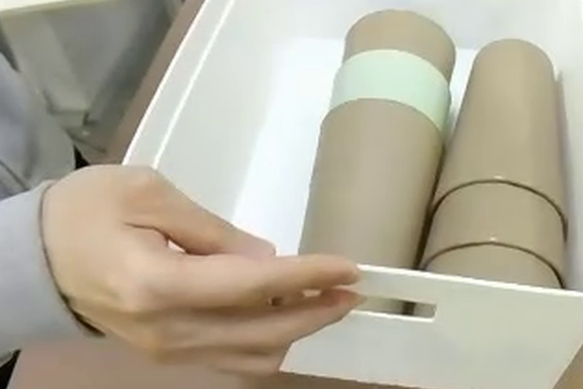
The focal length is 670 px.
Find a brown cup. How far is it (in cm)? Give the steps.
Position in the image: (508, 215)
Edge pixels: (432, 222), (562, 236)
Apparent span = √((562 − 432)² + (236 − 222)²) = 131 px
Real span ≈ 7.1 cm
Distance from the camera = focal length × real span / apparent span = 670 × 7.1 / 131 = 36.3 cm
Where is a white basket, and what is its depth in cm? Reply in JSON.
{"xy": [235, 113], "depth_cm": 44.6}
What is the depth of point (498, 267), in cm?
31.9
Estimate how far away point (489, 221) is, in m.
0.336
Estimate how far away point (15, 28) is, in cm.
199.6
